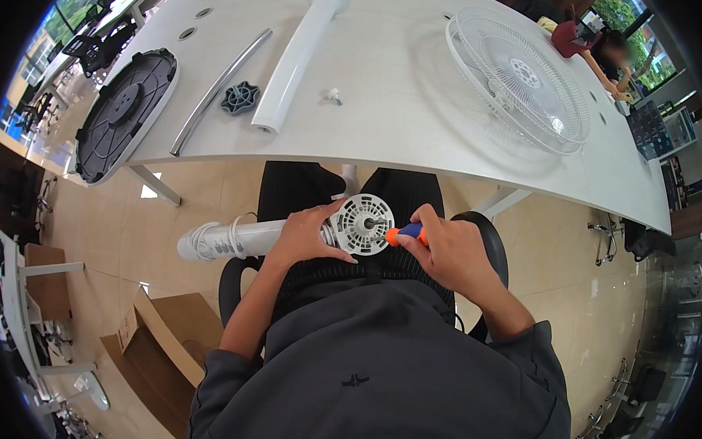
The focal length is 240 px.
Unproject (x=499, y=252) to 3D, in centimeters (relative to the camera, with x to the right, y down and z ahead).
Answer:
(32.9, 7.1, 46.0)

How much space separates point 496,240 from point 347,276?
0.345 meters

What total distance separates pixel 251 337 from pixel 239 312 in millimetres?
49

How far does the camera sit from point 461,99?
0.431m

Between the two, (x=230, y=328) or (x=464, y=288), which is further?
(x=230, y=328)

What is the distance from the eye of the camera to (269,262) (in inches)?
15.19

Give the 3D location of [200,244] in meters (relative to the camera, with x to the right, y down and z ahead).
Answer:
(-0.328, 0.051, 0.451)

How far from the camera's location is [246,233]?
447 millimetres

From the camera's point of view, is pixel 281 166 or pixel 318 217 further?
pixel 281 166

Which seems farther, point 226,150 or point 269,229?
point 269,229

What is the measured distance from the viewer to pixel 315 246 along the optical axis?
0.404 m

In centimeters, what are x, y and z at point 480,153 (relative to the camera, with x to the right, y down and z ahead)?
(25.3, -13.0, 41.1)

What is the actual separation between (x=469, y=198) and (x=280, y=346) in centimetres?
128.6

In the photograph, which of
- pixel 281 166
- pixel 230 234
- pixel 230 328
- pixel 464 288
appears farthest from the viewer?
pixel 281 166

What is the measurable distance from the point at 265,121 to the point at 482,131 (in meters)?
0.410

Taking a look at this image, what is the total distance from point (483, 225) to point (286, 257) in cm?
43.0

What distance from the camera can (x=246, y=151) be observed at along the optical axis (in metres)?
0.376

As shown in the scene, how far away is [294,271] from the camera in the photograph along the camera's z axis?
0.482 meters

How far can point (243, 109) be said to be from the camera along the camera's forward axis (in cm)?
37.4

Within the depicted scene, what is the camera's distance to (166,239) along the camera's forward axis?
3.535ft

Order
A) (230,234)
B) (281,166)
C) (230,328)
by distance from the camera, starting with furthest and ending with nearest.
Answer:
(281,166) > (230,234) > (230,328)

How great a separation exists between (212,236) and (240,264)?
8.5cm

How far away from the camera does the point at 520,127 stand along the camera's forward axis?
349 mm
